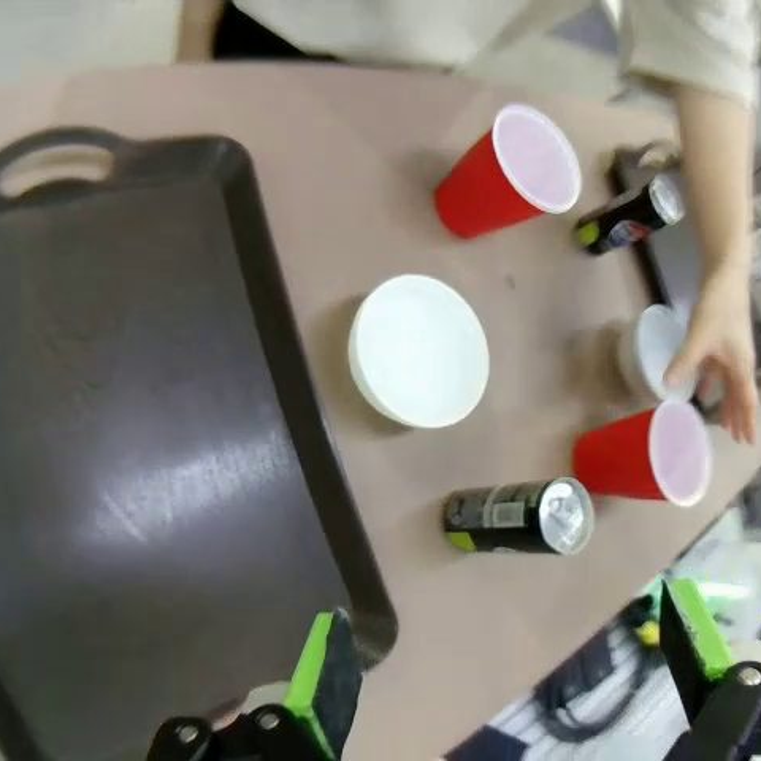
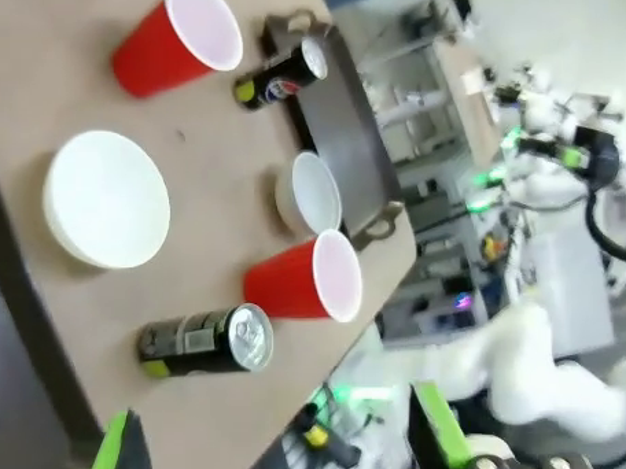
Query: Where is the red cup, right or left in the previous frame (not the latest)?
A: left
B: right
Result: B
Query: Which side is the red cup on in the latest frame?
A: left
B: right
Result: A
